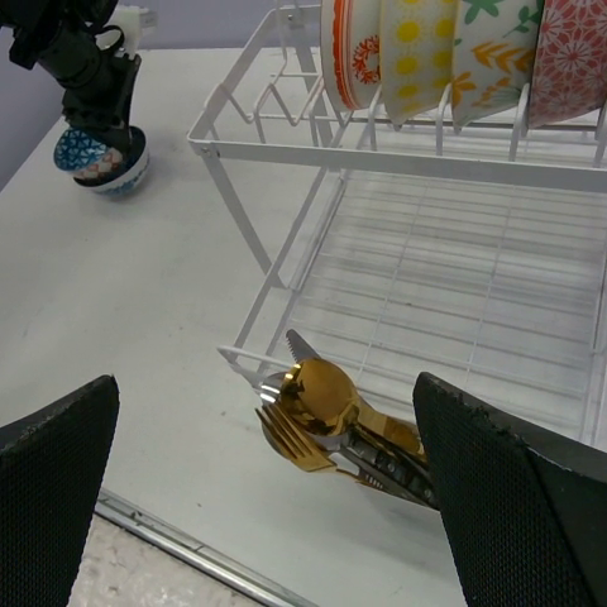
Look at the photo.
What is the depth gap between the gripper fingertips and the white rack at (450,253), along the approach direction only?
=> 293 millimeters
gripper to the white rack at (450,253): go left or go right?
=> right
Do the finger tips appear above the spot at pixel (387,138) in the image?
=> no
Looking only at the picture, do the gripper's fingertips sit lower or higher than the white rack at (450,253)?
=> lower
